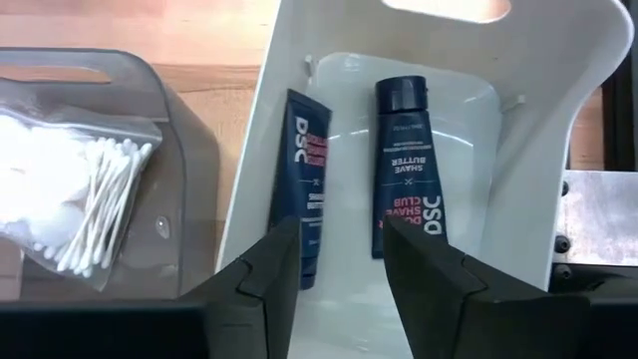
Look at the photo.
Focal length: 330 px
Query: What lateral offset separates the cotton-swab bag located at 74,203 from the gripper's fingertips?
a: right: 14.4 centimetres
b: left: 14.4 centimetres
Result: b
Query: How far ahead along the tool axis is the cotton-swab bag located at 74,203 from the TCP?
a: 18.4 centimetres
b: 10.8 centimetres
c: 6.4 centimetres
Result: c
